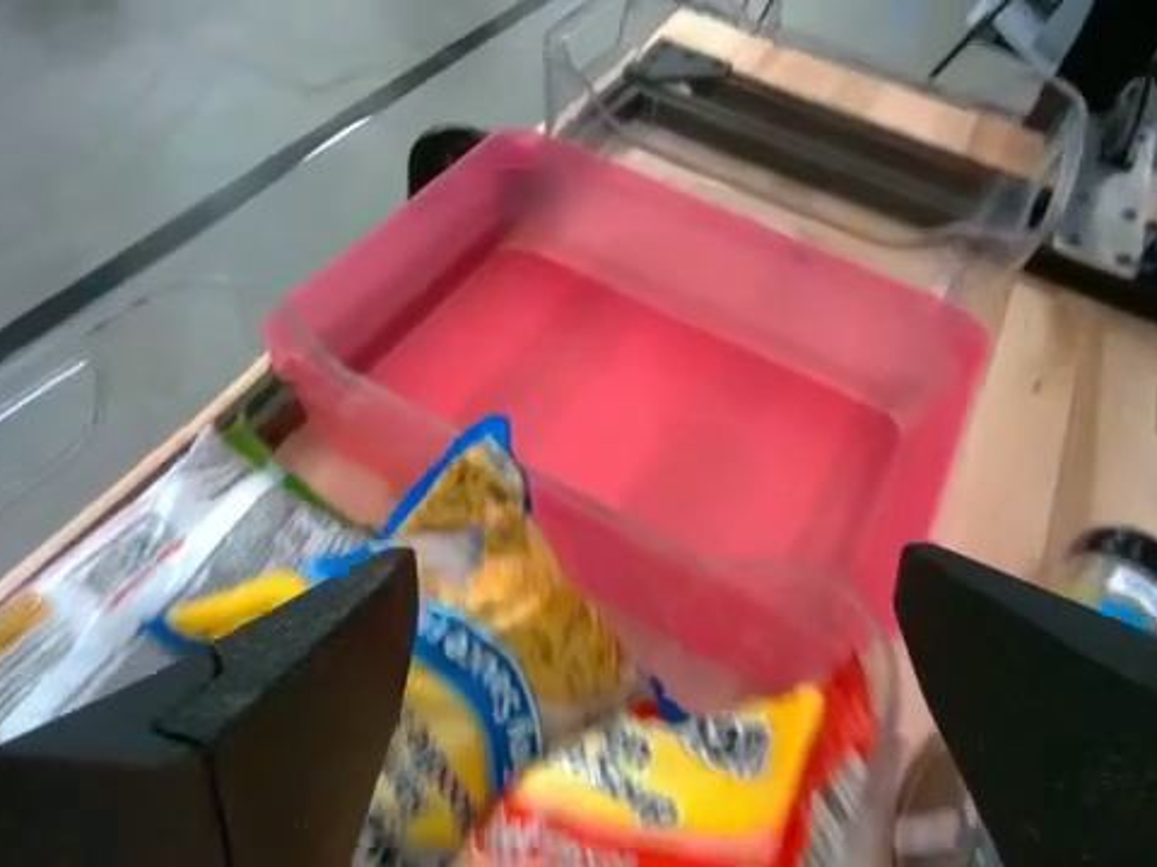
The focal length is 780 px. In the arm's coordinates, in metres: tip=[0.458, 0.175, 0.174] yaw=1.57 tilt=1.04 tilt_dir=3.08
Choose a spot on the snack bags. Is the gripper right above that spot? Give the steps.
Snack bags: pixel (461, 651)
Where the gripper would land: (596, 761)
Error right in the image: about -0.034 m
Error up in the image: about 0.033 m
Image right, in the arm's axes = (cos(yaw), sin(yaw)) = (cos(1.57), sin(1.57)) = (0.001, 1.000)
Image up, in the arm's axes = (-sin(yaw), cos(yaw)) = (-1.000, 0.001)
Move = error right * image right + error up * image up = -0.034 * (0.001, 1.000) + 0.033 * (-1.000, 0.001) = (-0.033, -0.034) m
Goal = tip + move = (0.458, 0.175) + (-0.033, -0.034) = (0.425, 0.141) m
Distance to move = sqrt((-0.033)^2 + (-0.034)^2) = 0.047 m
Lined up (within 0.02 m)? 0.047 >= 0.02, so no
